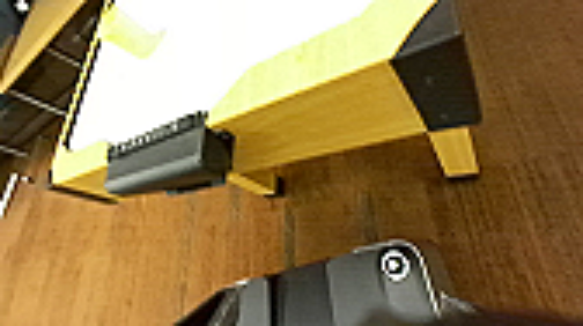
1. whats closer to the camera point x=470, y=195 or point x=60, y=182
When point x=470, y=195 and point x=60, y=182 are compared by distance to the camera, the closer is point x=60, y=182.
2. whats closer to the camera point x=74, y=282 or point x=543, y=237
When point x=74, y=282 and point x=543, y=237 are compared by distance to the camera, the closer is point x=543, y=237.
3. whats closer to the camera point x=203, y=289 or point x=154, y=244
When point x=203, y=289 and point x=154, y=244 are compared by distance to the camera, the closer is point x=203, y=289.
4. distance point x=203, y=289 and point x=543, y=237
(in m)
The straight-line distance between point x=203, y=289 and point x=543, y=237 is 1.23 m.
5. Find the distance between point x=182, y=237 and the camera. (in m)
Seen from the camera, point x=182, y=237 lies at a depth of 1.58 m.
